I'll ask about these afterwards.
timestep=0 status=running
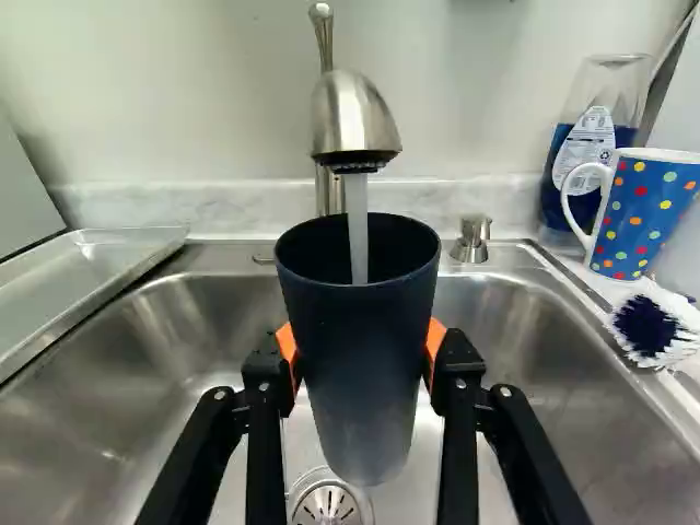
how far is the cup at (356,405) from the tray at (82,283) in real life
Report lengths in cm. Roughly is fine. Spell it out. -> forty-four centimetres
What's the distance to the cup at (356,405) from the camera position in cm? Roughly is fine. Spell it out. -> eleven centimetres
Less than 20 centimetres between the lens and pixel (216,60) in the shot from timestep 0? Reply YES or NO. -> NO
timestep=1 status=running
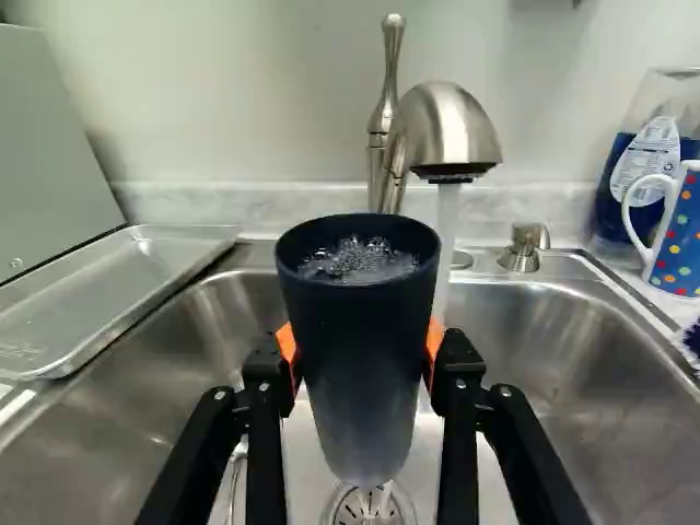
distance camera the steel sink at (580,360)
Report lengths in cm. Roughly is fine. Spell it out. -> thirty centimetres
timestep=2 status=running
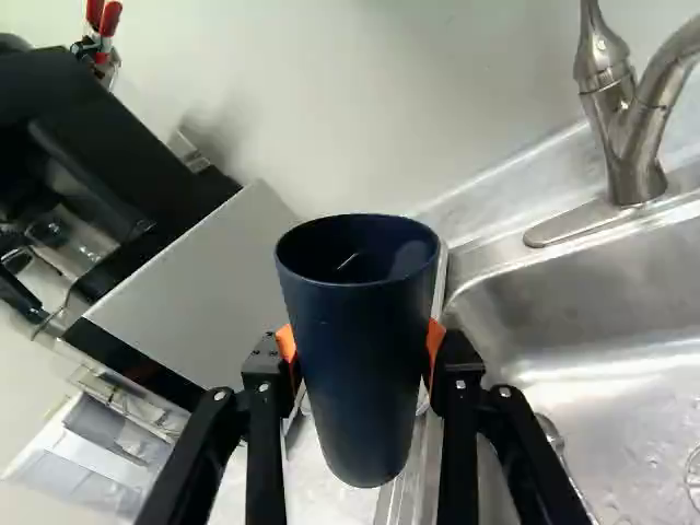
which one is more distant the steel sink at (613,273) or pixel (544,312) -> pixel (544,312)
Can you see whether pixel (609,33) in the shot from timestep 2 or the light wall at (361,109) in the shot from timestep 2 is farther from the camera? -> the light wall at (361,109) in the shot from timestep 2
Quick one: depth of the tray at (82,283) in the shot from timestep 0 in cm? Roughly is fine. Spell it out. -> thirty-five centimetres
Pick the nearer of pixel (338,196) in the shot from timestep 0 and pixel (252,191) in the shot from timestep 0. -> pixel (338,196) in the shot from timestep 0
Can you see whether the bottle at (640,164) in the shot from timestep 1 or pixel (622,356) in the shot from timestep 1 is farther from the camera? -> the bottle at (640,164) in the shot from timestep 1
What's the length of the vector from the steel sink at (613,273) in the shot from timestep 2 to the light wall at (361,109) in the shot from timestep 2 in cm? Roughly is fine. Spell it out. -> forty-three centimetres
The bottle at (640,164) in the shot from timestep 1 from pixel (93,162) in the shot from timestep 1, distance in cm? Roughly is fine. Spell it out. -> eighty centimetres
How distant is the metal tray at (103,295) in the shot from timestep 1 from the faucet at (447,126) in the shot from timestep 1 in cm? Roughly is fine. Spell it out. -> forty-five centimetres
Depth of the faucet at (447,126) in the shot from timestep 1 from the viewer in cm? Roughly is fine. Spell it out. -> fourteen centimetres
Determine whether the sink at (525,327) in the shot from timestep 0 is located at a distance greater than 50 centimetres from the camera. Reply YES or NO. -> NO
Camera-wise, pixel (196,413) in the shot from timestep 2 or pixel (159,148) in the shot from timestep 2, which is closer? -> pixel (196,413) in the shot from timestep 2
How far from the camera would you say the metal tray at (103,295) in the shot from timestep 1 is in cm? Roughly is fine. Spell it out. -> thirty-four centimetres
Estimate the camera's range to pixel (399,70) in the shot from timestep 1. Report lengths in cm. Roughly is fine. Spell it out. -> thirty-seven centimetres
